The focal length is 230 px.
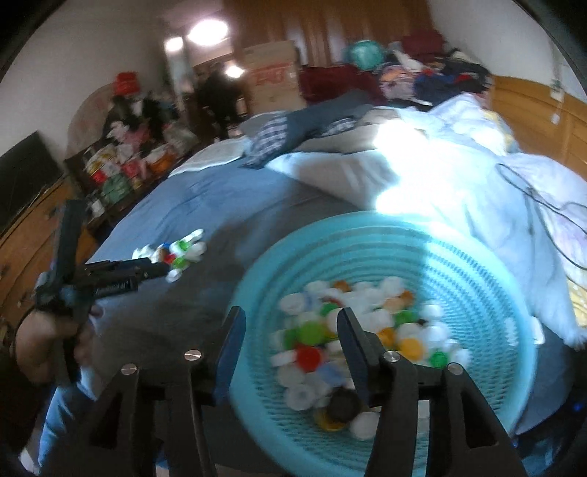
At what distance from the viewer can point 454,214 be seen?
0.368 meters

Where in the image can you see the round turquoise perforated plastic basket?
[488, 256]

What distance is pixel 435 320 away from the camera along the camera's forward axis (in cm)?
27.7

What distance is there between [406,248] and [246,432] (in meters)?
0.349

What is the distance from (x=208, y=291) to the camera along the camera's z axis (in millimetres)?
395

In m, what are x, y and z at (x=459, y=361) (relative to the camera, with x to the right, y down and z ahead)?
(0.228, 0.144, 0.211)

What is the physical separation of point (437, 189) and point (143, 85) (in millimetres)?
2504

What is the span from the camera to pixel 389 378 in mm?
68

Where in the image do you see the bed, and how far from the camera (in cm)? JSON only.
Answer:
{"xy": [190, 204], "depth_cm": 70.5}

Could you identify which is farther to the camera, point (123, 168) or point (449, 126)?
point (123, 168)

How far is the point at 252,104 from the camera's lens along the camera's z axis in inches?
59.04

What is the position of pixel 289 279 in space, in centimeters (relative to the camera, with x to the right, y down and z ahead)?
(0.1, 3.6, 31.2)

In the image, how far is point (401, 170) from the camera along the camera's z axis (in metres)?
0.534

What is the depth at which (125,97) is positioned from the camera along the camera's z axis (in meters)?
1.162

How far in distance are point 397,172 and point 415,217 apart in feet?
0.968

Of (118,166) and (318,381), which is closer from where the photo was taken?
(318,381)

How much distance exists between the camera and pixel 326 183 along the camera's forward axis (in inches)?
24.94

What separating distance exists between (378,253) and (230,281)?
26.5cm

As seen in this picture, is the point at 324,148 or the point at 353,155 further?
the point at 324,148
